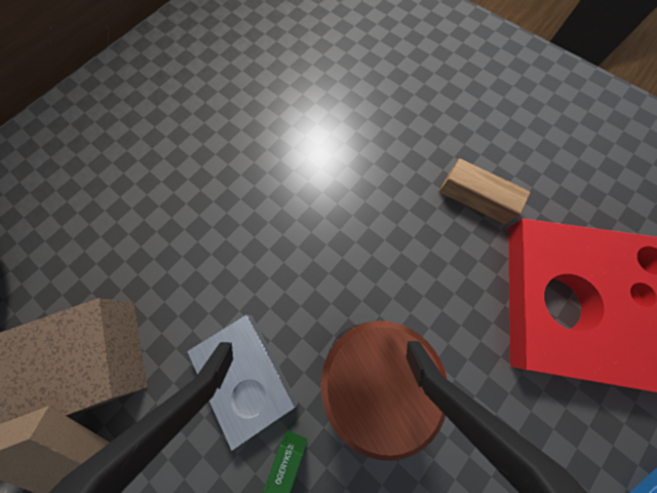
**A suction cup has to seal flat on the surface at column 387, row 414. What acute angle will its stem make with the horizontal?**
90 degrees

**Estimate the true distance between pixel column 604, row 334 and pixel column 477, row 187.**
16.6 cm

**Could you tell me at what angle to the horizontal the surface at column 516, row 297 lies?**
90 degrees

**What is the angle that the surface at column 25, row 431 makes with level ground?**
40 degrees

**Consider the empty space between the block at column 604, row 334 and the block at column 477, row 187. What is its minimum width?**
0.5 cm

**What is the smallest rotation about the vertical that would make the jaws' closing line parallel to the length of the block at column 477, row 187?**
31 degrees

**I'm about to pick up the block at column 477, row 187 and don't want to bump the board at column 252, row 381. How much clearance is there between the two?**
23.9 cm

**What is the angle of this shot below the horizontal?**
74 degrees

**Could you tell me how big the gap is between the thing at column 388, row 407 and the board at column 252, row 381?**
3.4 cm

